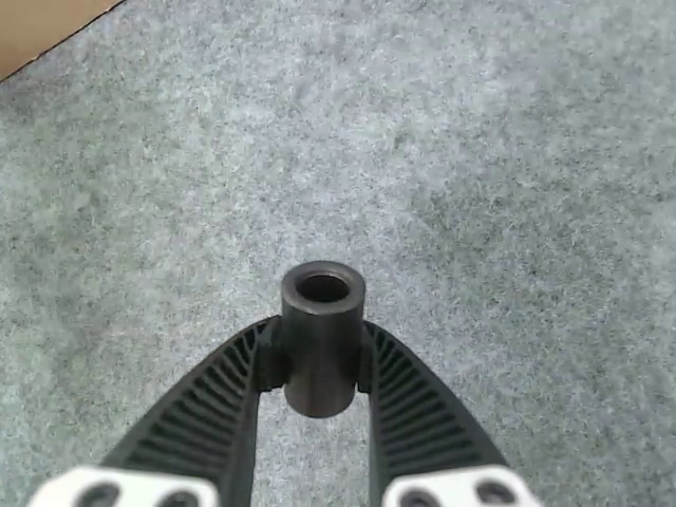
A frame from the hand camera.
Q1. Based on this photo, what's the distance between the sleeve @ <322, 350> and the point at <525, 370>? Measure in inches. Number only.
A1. 4.4

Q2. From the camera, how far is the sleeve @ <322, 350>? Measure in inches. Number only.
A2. 4.5

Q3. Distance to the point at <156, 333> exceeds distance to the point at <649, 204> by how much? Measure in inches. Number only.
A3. 1.3

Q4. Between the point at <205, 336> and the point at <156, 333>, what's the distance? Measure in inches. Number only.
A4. 1.0

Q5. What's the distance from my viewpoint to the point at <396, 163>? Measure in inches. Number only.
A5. 8.6

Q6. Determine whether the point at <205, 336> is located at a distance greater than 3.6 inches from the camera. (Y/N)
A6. Y.

